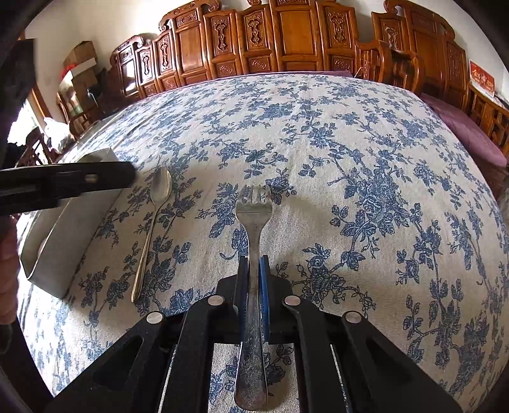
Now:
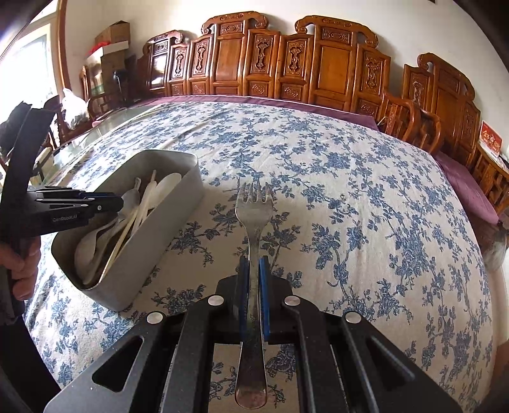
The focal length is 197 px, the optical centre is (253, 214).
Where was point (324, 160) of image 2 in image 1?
[258, 114]
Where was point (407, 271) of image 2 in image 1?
[366, 228]
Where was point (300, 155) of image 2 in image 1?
[232, 115]
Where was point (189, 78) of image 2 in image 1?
[159, 76]
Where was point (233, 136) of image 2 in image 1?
[172, 118]
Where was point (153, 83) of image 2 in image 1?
[127, 89]
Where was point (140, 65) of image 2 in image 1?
[111, 76]
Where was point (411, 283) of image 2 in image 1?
[374, 248]
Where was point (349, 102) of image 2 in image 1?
[321, 61]
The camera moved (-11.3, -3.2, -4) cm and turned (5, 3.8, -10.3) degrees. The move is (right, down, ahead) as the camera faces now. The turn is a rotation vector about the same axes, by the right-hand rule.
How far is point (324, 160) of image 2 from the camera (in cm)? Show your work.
In image 1: (258, 114)
Lens distortion: too large to triangulate
Depth ~ 33.2 cm
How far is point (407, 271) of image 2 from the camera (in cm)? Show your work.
In image 1: (366, 228)
Lens distortion: too large to triangulate
Depth ~ 17.6 cm
